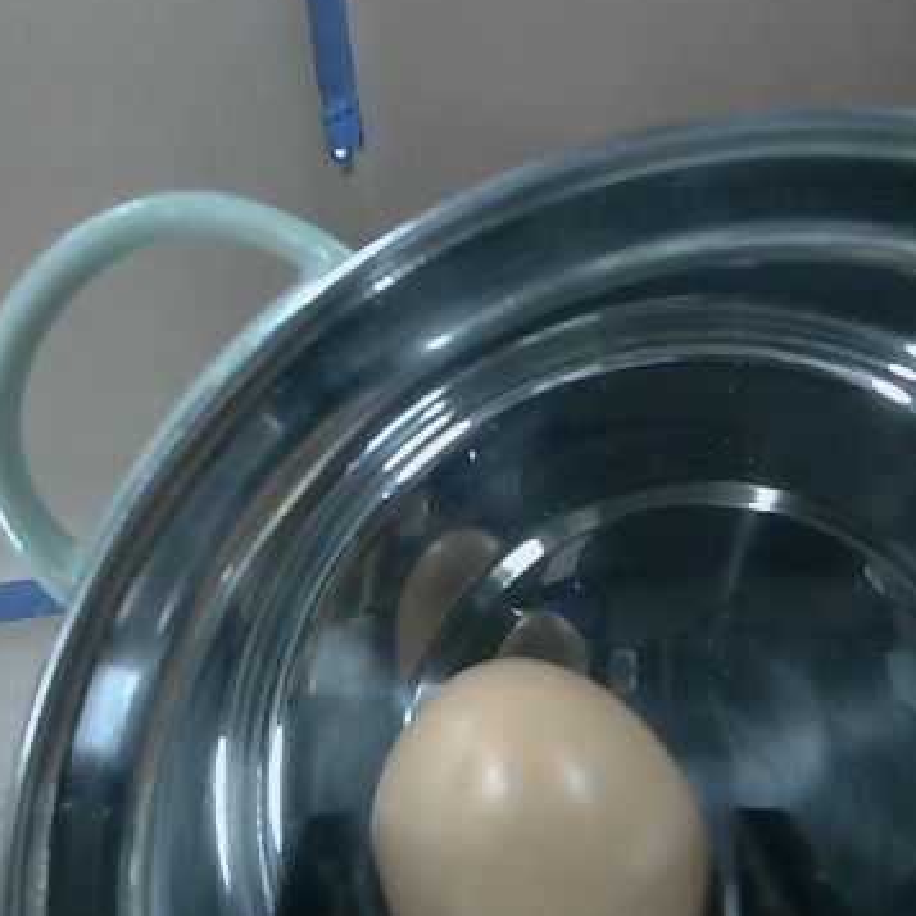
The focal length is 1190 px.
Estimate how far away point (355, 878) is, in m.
0.15
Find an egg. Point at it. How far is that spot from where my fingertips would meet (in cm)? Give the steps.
Where the fingertips would meet: at (540, 885), depth ~ 16.0 cm
Egg: at (540, 840), depth ~ 15.7 cm
Ahead = object depth - fingertip depth = 15.7 - 16.0 = -0.3 cm
Right of the fingertips ~ 0.0 cm
Down from the fingertips ~ -0.7 cm
Total distance = sqrt(ahead**2 + right**2 + down**2) = sqrt((-0.3)**2 + 0.0**2 + (-0.7)**2) = 0.8 cm
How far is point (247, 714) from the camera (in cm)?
21.7
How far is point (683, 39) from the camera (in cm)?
30.6
